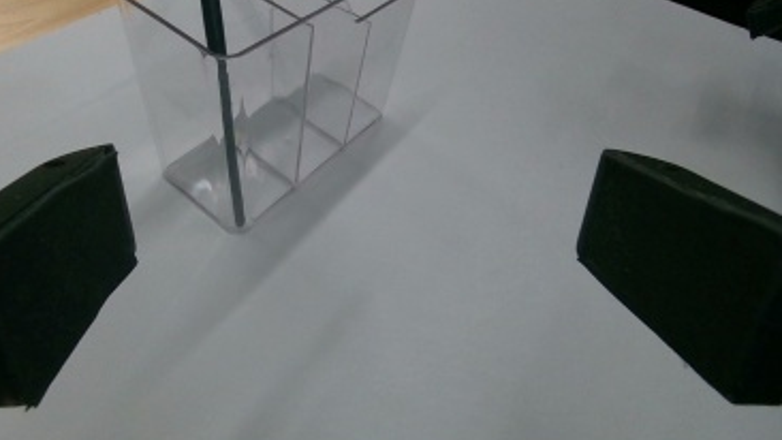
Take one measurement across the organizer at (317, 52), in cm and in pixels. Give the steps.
Real size ≈ 12.8 cm
Edges: (148, 110), (400, 45)
Size in the image = √((400 - 148)² + (110 - 45)²) = 260 px
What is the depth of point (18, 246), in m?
0.061
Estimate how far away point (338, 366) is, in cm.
19.3
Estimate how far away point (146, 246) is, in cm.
21.6
